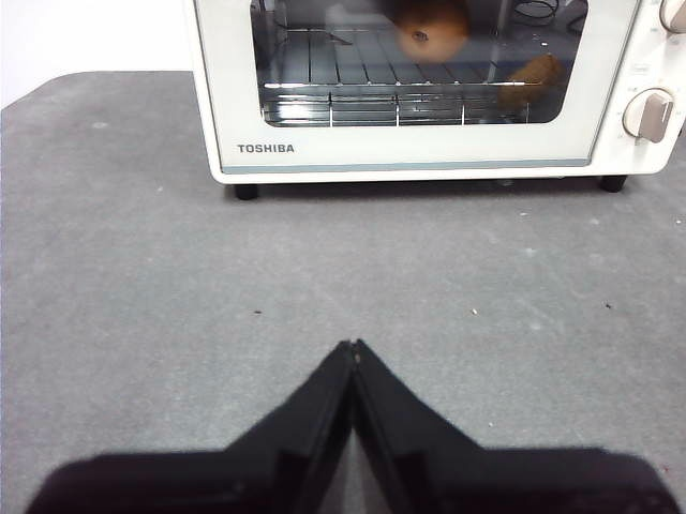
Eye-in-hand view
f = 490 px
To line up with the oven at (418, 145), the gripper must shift right.
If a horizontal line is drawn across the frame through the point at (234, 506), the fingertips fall above it.
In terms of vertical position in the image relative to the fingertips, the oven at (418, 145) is further up.
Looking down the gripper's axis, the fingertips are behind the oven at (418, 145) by 28.1cm.
